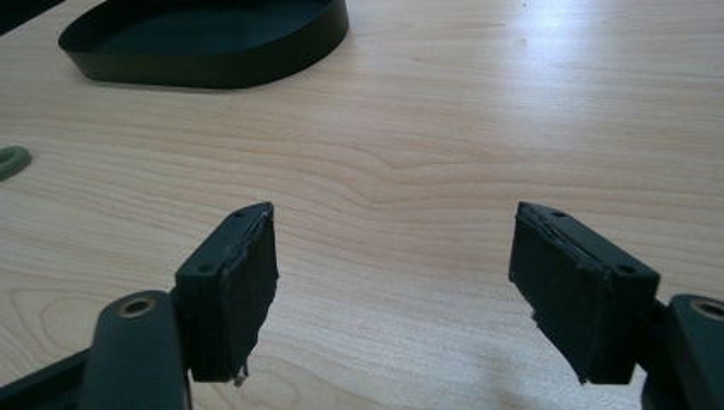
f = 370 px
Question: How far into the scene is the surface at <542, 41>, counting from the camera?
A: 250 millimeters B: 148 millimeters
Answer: A

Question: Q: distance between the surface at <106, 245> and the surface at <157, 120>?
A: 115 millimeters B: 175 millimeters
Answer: A

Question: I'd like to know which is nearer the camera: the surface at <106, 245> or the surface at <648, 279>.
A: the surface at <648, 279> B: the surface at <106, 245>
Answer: A

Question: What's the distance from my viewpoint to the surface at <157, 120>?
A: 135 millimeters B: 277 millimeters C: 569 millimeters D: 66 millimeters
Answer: B

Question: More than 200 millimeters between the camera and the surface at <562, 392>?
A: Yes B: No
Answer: B

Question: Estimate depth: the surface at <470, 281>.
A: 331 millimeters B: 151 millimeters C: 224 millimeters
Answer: B

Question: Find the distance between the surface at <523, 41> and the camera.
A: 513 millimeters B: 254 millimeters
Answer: B

